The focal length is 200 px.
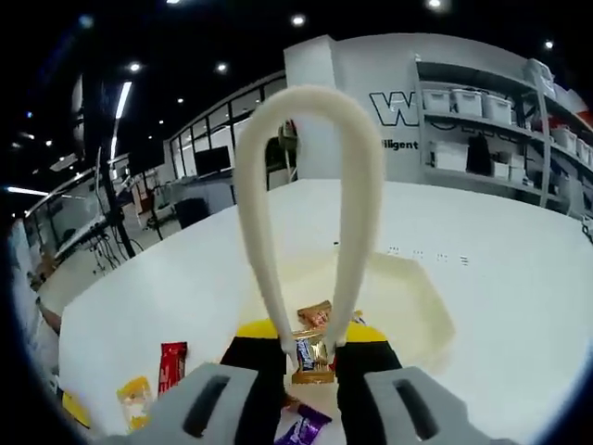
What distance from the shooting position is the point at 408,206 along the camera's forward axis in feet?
1.64

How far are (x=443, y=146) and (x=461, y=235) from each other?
1740 mm

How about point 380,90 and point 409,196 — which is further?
point 380,90

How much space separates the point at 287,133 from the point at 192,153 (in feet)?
12.22

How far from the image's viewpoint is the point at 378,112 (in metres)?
1.97

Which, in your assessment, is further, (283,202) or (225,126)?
(225,126)

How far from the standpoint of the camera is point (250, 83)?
9.123 feet

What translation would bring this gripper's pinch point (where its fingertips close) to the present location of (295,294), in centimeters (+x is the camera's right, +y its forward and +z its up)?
(-2.6, 10.2, -2.0)

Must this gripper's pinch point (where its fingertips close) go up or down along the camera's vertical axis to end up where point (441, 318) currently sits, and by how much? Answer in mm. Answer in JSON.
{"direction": "down", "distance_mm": 24}

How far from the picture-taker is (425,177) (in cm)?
177.9

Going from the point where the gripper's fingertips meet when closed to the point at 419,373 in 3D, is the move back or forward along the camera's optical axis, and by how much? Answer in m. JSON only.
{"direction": "back", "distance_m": 0.077}

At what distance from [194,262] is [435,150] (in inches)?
81.24

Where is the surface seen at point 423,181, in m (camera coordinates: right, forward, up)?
(1.282, 1.830, 0.563)

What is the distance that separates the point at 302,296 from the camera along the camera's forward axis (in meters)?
0.23

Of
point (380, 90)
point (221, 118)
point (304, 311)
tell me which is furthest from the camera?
point (221, 118)

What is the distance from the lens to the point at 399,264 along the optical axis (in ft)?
0.75

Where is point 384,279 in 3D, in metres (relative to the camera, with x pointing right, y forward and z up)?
(0.099, 0.231, -0.060)

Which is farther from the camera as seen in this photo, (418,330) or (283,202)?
(283,202)

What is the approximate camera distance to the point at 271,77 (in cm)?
259.5

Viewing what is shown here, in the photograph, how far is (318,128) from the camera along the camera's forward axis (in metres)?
2.15

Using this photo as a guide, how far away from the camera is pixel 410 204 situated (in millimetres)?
516

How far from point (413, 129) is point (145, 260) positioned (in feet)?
8.48

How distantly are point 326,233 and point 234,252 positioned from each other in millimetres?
190

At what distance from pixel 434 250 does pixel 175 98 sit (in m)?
4.89

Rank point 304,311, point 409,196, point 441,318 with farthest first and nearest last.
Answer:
point 409,196 > point 304,311 > point 441,318

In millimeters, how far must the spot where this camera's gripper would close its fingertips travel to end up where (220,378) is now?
89

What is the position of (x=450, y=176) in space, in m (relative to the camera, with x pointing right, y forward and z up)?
(1.481, 1.565, 0.577)
